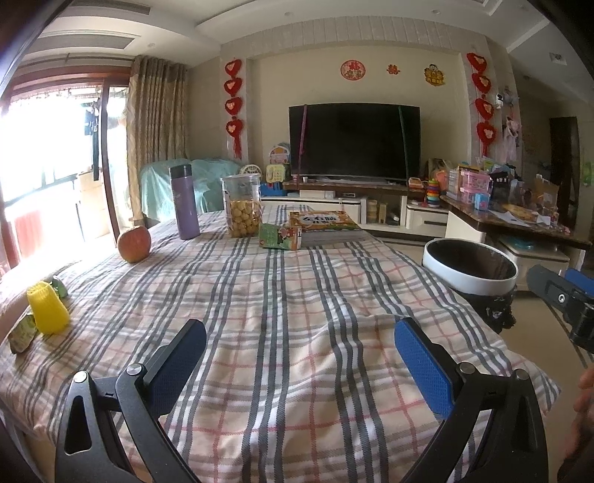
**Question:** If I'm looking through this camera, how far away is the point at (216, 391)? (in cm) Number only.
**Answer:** 16.6

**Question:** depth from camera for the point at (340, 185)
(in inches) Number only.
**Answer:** 72.9

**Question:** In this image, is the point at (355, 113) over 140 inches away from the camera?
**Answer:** No

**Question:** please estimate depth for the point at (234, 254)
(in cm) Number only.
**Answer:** 44.8

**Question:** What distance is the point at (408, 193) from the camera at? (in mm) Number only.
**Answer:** 1684

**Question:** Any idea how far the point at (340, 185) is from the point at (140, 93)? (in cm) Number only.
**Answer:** 234.1

